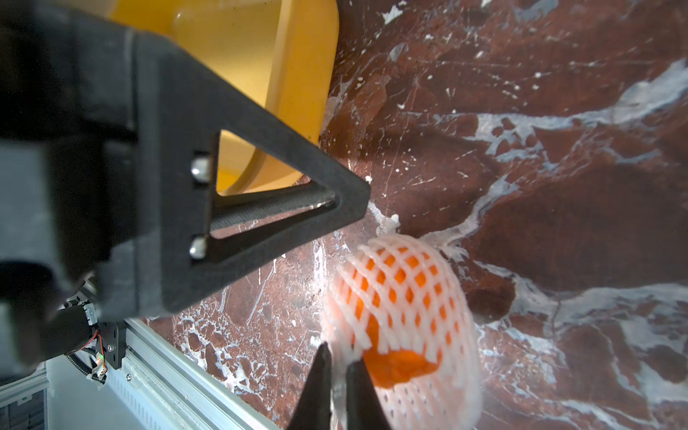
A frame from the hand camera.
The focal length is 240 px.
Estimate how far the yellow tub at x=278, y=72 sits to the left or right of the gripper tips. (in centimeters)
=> 2.9cm to the left
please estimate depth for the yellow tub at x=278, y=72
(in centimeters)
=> Around 11.5cm
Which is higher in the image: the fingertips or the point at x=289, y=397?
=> The fingertips
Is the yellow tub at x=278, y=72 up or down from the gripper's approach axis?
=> Up
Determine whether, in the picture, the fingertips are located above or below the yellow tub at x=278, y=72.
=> Below
